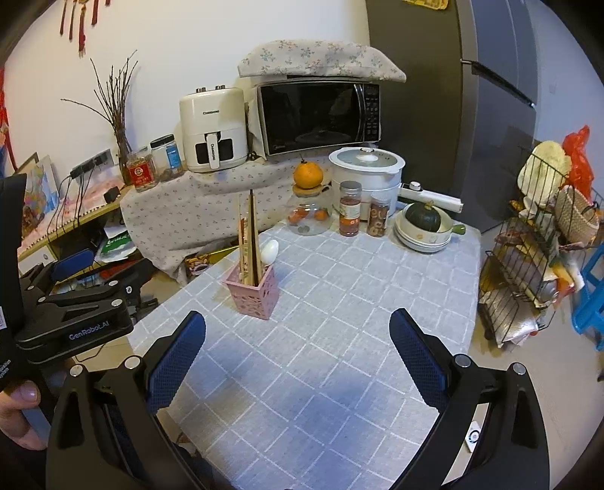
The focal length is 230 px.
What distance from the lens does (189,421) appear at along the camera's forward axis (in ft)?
0.931

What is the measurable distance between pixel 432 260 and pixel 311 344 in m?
0.386

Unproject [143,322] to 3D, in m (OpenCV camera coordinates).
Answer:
(-0.370, 0.176, 0.449)

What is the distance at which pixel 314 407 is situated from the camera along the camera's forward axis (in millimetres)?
311

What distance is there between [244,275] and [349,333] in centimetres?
23.3

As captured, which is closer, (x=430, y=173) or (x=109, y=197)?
(x=109, y=197)

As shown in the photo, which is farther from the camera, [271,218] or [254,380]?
[271,218]

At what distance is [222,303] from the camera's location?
493 mm

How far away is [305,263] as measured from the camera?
0.575 metres

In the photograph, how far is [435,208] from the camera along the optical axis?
594 mm

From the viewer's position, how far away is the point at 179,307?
19.10 inches

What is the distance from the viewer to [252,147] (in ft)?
2.660

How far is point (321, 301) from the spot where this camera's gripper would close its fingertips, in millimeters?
364

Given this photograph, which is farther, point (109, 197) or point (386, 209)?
point (109, 197)

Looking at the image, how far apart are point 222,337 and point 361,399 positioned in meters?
0.287

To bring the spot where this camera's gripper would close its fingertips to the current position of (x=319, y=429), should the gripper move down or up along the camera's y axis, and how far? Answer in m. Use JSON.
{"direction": "down", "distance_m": 0.243}

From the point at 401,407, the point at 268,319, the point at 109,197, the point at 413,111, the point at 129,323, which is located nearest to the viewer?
the point at 129,323

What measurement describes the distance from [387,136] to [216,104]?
793mm

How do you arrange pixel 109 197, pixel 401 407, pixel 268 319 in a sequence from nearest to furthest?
pixel 401 407
pixel 268 319
pixel 109 197

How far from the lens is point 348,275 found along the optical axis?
0.534m

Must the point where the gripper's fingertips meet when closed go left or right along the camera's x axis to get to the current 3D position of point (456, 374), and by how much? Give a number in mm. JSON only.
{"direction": "right", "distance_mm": 57}

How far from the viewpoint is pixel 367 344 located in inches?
15.47

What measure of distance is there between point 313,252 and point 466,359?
544 millimetres

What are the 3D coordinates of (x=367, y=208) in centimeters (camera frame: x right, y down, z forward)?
(20.0, -11.8, 64.4)

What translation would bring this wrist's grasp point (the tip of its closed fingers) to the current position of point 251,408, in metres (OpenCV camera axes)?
(-0.078, 0.226, 0.183)

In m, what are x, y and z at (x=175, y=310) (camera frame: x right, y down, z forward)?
(-0.289, 0.142, 0.481)

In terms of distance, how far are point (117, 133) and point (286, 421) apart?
1098mm
